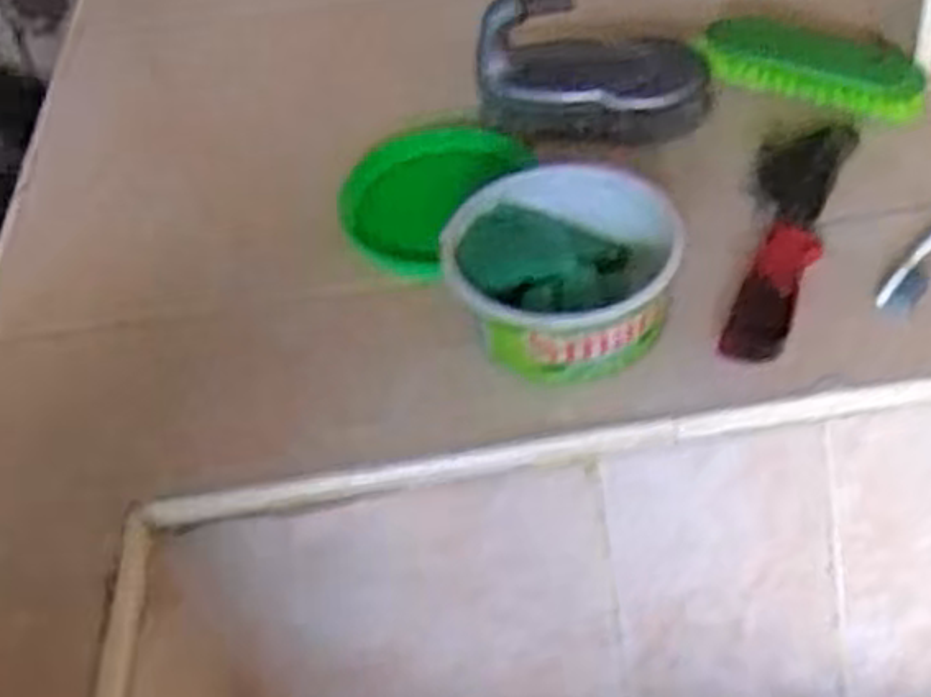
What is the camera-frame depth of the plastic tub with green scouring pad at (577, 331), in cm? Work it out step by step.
Opposite edges: (439, 256), (683, 256)
Real size across the view ≈ 11.9 cm
Size in the image = 683 - 439 = 244 px
Focal length ≈ 1210 px
Distance from the camera = focal length * real size / size in the image = 1210 * 11.9 / 244 = 59.0 cm
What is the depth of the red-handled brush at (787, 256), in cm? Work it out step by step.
Opposite edges: (818, 124), (735, 362)
Real size across the view ≈ 13.0 cm
Size in the image = sqrt((818 - 735)^2 + (362 - 124)^2) = 252 px
Distance from the camera = focal length * real size / size in the image = 1210 * 13.0 / 252 = 62.4 cm
